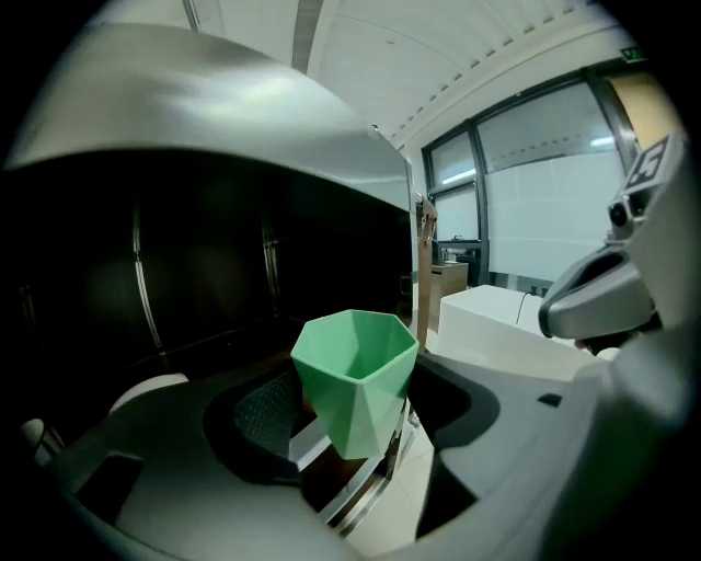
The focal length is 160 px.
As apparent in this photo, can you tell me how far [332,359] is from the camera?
0.332 feet

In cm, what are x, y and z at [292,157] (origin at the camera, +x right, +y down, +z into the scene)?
(-3.1, -6.3, 7.2)

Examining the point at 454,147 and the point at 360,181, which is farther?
the point at 454,147

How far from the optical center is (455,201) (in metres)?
2.10

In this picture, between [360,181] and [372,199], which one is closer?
[360,181]

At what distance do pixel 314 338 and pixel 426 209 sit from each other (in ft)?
1.06

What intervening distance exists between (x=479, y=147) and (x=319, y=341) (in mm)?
2749

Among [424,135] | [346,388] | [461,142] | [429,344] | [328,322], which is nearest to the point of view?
[346,388]

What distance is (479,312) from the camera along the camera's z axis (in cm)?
84.3

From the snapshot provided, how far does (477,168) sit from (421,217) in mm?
2279

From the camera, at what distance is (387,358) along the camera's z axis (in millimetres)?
101

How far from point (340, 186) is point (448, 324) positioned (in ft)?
4.13

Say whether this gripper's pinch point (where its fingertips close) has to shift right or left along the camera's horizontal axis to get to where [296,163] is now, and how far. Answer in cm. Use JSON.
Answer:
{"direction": "left", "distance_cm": 3.7}

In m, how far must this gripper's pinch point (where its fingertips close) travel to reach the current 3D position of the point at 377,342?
0.01

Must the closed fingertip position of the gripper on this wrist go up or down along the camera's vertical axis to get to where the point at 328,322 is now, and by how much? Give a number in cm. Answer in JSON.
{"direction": "up", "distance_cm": 2.6}

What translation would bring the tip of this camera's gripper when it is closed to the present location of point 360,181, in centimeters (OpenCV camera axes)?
(-0.2, -12.9, 0.7)

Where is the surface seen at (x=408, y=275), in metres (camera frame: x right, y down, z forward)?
(0.079, -0.005, 0.229)

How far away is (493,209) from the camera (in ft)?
5.15

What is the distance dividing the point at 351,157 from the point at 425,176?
10.408 feet

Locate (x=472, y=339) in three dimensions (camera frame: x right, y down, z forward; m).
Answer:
(0.756, 0.380, 0.877)

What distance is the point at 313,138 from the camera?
78 millimetres

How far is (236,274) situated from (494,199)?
2510 millimetres

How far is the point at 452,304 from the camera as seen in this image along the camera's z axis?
40.91 inches

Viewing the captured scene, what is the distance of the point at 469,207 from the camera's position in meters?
1.90

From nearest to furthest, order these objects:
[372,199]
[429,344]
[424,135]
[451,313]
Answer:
[372,199] < [451,313] < [429,344] < [424,135]

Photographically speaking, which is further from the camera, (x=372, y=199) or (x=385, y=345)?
(x=372, y=199)

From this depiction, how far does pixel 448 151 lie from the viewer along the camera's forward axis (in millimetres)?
1962
